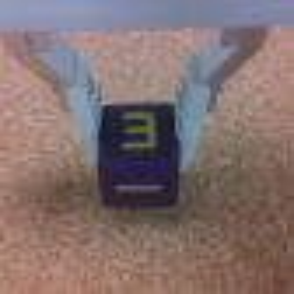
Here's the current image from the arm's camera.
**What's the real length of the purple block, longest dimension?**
I'd guess 1.9 inches.

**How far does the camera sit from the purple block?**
I'd say 6.3 inches.

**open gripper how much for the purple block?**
1.3 inches wide.

